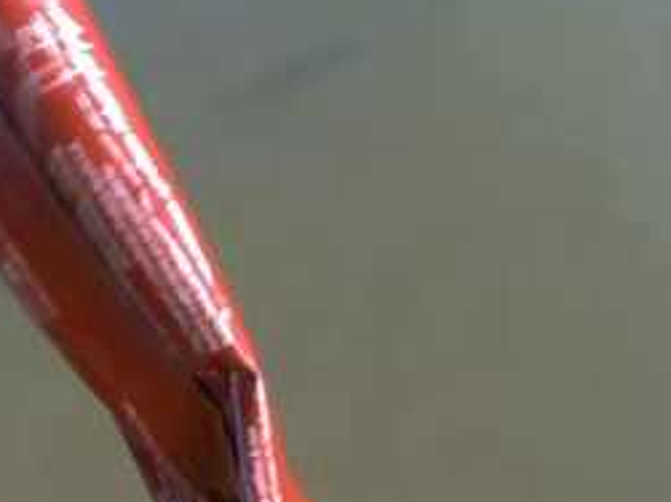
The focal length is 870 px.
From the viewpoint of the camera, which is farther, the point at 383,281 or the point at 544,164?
the point at 383,281

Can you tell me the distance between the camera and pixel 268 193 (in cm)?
28.1

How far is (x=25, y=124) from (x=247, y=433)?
37 millimetres

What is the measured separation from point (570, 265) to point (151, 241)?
241mm

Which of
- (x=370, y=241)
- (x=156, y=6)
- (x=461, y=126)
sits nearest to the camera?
(x=156, y=6)

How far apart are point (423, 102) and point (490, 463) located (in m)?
0.16

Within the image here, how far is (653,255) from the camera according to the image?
0.992ft

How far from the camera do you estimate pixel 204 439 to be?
90 mm

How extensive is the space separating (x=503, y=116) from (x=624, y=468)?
17.1cm

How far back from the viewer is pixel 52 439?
0.33m

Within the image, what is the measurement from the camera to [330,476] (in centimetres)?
35.5

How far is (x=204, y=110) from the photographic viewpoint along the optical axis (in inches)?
10.40

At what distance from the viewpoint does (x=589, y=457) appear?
357 mm

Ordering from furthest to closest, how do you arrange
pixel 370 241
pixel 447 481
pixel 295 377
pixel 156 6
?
pixel 447 481 → pixel 295 377 → pixel 370 241 → pixel 156 6

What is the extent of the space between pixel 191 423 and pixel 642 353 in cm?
27.0

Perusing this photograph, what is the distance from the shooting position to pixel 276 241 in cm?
29.2

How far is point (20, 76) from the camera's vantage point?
3.12 inches

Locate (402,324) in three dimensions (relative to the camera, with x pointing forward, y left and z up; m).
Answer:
(0.314, -0.023, -0.026)

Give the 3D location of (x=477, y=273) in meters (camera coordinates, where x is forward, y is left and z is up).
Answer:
(0.304, -0.048, -0.008)

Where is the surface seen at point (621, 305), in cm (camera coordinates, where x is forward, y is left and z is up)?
(31.4, -10.1, -1.9)

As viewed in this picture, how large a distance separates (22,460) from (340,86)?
7.78 inches

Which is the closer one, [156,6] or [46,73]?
[46,73]

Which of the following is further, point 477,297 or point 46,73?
point 477,297
